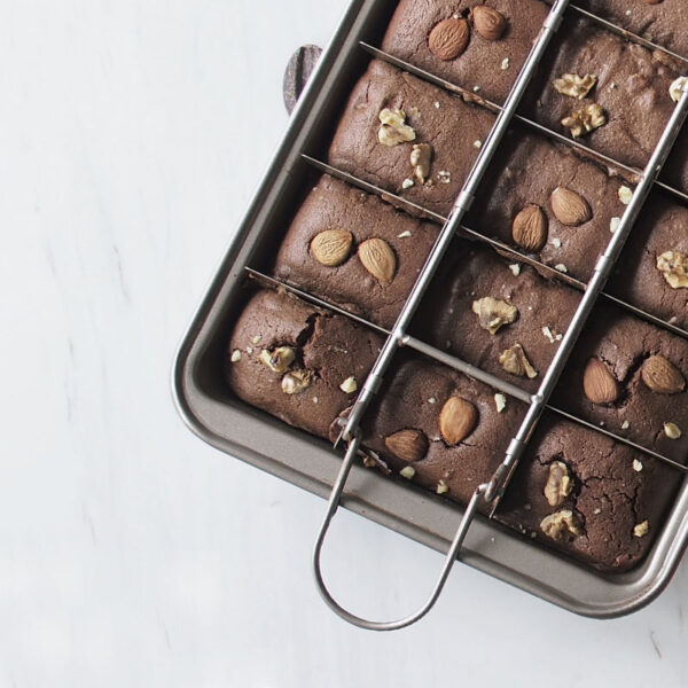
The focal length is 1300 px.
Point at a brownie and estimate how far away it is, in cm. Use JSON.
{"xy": [593, 497], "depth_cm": 58.3}
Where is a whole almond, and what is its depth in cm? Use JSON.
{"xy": [458, 420], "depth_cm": 58.0}
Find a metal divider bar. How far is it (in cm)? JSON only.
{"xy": [461, 366], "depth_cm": 57.1}
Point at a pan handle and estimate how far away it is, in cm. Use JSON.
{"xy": [444, 570], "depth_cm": 55.7}
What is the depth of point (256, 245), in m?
0.58
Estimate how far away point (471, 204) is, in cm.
58.2
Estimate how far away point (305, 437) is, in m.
0.59
